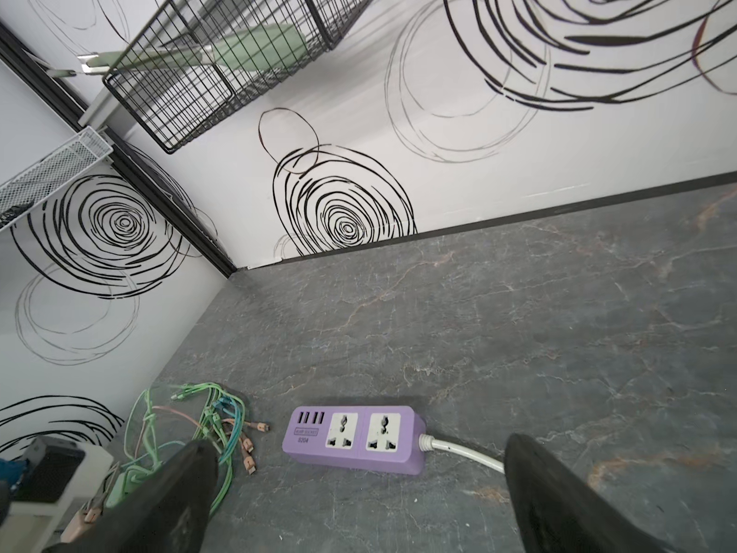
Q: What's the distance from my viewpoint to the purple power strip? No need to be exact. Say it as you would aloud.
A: thirty-two centimetres
